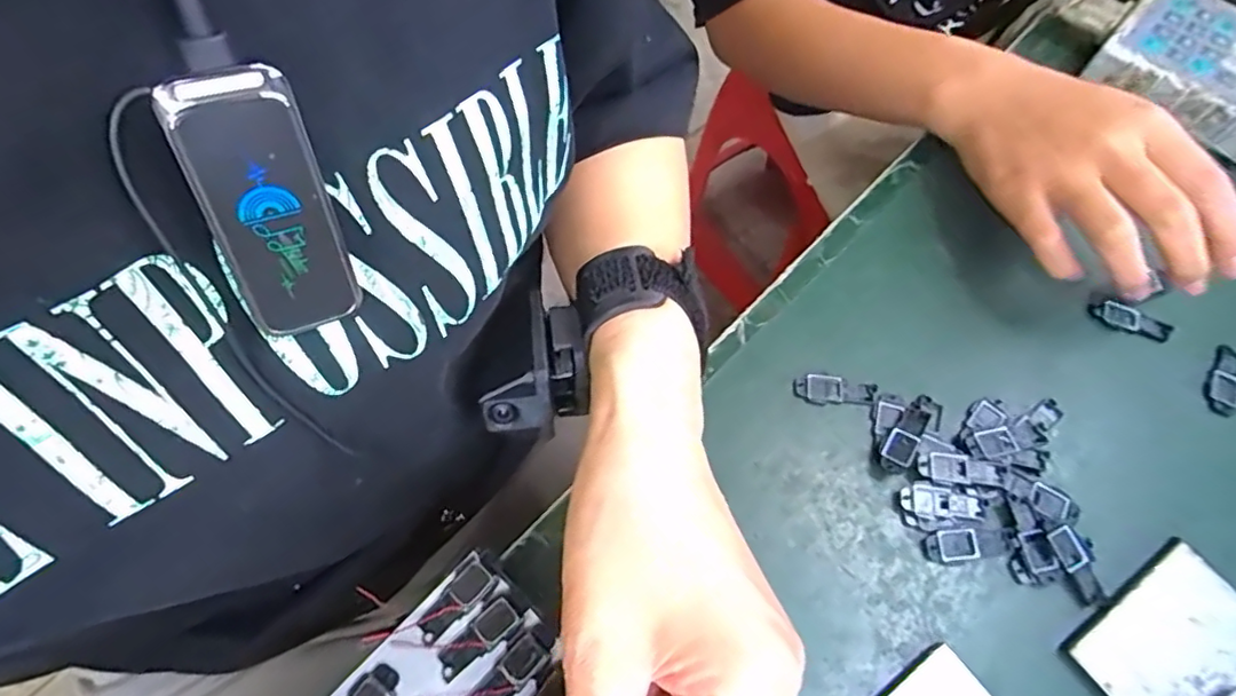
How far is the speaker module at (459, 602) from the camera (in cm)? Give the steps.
Edge pixels: (486, 565), (424, 638)
Actual size: about 3.8 cm
Size in the image = sqrt((486 - 424)^2 + (638 - 565)^2) = 96 px
Focal length: about 650 px
Distance from the camera = focal length * actual size / size in the image = 650 * 3.8 / 96 = 25.7 cm
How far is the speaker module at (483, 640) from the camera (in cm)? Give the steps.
Edge pixels: (443, 673), (514, 605)
Actual size: about 3.8 cm
Size in the image = sqrt((514 - 443)^2 + (673 - 605)^2) = 98 px
Distance from the camera = focal length * actual size / size in the image = 650 * 3.8 / 98 = 25.2 cm
